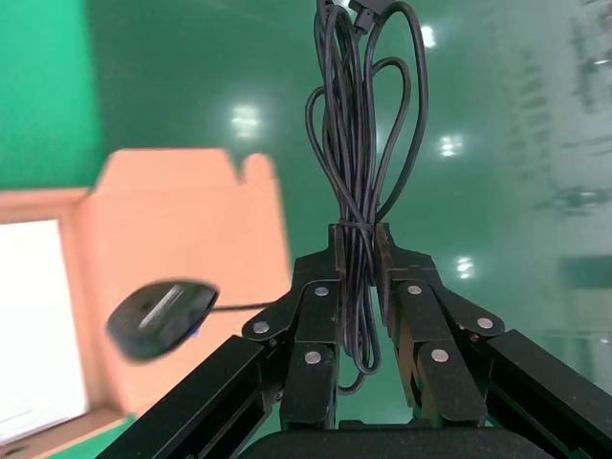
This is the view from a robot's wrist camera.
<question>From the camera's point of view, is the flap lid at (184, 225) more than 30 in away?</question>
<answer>no</answer>
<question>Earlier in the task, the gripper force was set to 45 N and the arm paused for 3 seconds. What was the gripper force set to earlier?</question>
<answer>The gripper force was set to 45 N.</answer>
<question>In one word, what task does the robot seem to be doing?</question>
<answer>Packing</answer>
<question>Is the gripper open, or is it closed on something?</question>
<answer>The gripper is closed on a bundle of dark cable.</answer>
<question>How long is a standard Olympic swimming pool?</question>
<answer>A standard Olympic swimming pool is 50 metres long.</answer>
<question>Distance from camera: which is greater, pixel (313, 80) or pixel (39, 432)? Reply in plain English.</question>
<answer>Out of pixel (313, 80) and pixel (39, 432), the one further from the camera is pixel (313, 80).</answer>
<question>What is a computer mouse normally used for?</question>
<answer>It is used to move the pointer and click on things on a computer screen.</answer>
